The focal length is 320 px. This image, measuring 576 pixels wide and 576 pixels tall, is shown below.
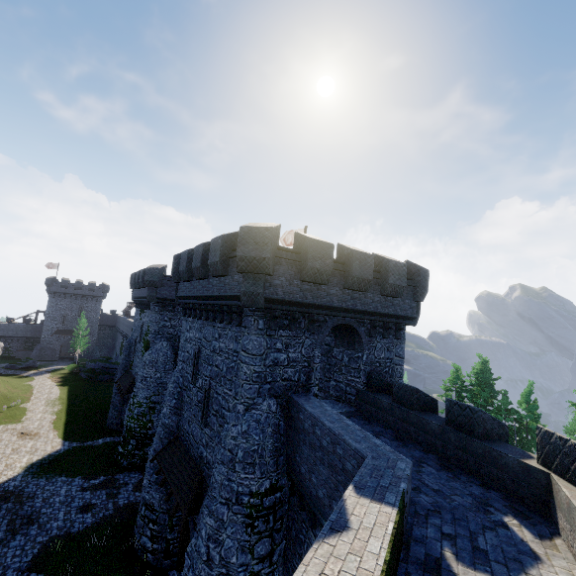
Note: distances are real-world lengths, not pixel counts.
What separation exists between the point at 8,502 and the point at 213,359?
59.7 ft

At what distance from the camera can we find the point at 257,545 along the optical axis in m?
11.4

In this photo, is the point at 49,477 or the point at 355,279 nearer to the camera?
the point at 355,279

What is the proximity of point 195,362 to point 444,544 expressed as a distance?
13.4m

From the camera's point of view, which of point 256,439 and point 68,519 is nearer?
point 256,439

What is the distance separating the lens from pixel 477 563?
612 cm

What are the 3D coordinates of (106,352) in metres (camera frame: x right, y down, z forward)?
(-42.70, 15.32, 73.47)

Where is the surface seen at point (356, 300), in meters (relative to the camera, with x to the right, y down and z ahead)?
(3.26, 0.61, 15.23)

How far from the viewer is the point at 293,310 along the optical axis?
1324cm

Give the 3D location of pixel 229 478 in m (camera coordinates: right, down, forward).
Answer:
(-2.20, 7.09, 11.88)

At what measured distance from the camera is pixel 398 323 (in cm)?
1709

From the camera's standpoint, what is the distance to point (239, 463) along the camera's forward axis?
11.7 metres

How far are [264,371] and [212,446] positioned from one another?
4584 millimetres

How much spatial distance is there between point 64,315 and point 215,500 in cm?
7080

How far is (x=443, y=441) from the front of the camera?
10980 mm

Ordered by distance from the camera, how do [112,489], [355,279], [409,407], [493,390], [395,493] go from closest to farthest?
[395,493] → [409,407] → [355,279] → [112,489] → [493,390]

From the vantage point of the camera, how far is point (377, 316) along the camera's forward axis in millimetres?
16178

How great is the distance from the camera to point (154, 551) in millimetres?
17105

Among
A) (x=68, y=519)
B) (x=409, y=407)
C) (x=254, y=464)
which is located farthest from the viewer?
(x=68, y=519)

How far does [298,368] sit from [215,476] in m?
5.24

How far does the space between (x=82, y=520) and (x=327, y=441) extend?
19527mm

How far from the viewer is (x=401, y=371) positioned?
17678 millimetres

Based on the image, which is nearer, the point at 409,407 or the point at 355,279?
the point at 409,407
